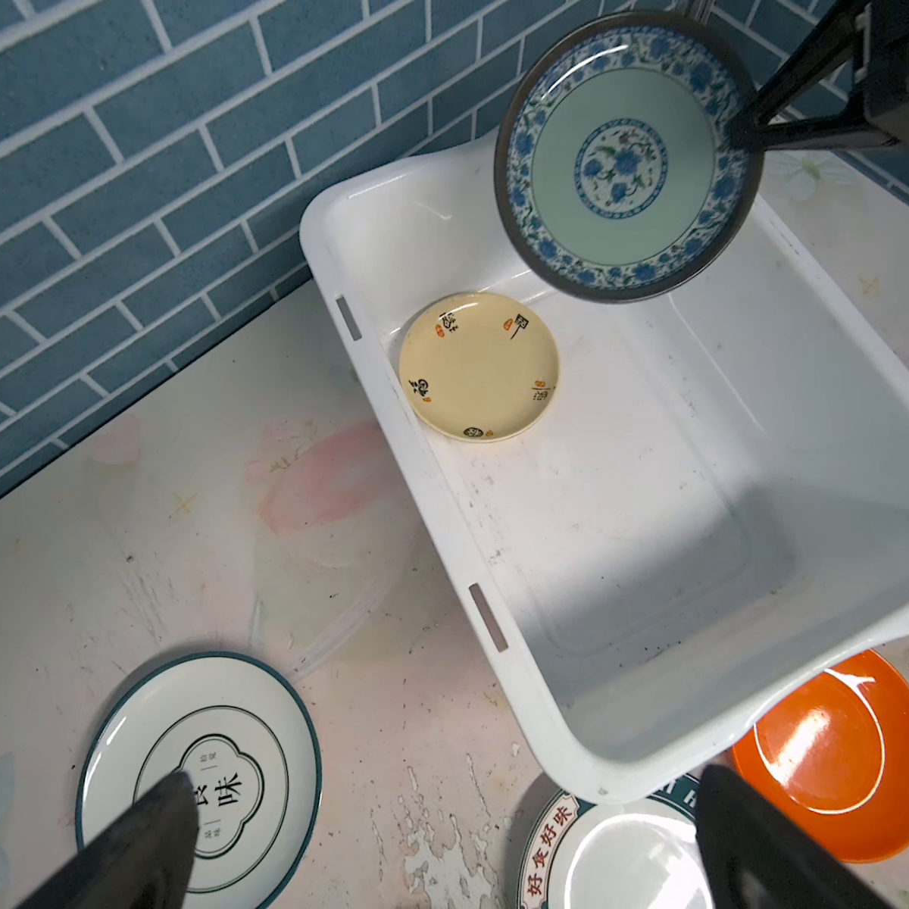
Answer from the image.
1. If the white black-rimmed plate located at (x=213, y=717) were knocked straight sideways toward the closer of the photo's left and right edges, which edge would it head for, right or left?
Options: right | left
left
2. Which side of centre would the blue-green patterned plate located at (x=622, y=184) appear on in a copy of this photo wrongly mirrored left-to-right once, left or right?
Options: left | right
left
